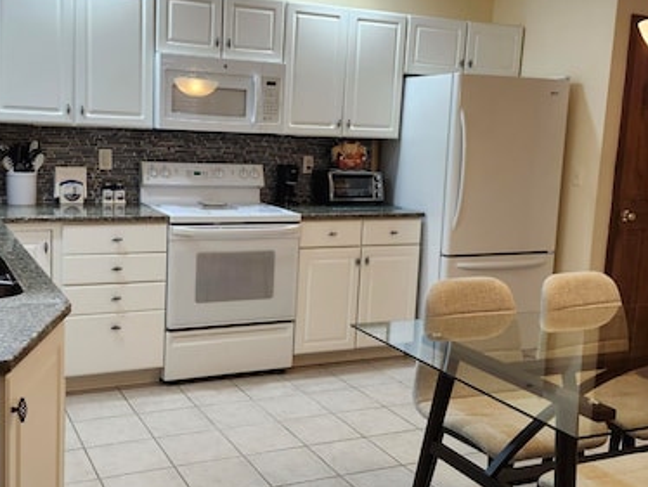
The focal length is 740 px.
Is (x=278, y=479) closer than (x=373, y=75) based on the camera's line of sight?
Yes

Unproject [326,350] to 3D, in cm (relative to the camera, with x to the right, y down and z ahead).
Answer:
(1, 62, 433)

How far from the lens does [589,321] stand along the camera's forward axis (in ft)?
9.26

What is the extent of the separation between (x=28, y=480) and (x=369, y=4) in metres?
3.79

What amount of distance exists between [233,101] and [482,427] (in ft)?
8.01

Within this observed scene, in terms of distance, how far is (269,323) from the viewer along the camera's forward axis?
4099 mm

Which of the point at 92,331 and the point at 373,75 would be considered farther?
the point at 373,75

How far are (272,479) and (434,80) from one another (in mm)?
2498

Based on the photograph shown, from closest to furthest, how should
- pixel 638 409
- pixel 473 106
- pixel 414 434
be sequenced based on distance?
pixel 638 409 → pixel 414 434 → pixel 473 106

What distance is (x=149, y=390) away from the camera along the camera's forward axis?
3808 millimetres

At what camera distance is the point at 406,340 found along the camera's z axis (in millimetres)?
2331

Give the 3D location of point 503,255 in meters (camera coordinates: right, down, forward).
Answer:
(1.04, 0.07, 4.42)

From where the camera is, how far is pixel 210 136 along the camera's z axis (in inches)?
174

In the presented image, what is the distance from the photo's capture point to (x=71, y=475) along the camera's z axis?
282cm

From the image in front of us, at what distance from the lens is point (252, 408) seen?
12.0ft

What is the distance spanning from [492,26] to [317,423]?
2.77 meters

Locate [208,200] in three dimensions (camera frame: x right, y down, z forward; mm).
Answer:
(-693, -261, 4418)

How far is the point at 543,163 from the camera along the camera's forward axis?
4.39 meters

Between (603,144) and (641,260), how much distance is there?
2.72ft

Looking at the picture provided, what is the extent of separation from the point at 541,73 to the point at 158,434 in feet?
10.4

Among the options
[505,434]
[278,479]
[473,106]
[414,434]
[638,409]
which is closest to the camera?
[638,409]

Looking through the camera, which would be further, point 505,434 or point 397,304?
point 397,304

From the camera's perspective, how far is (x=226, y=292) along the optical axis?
3923mm
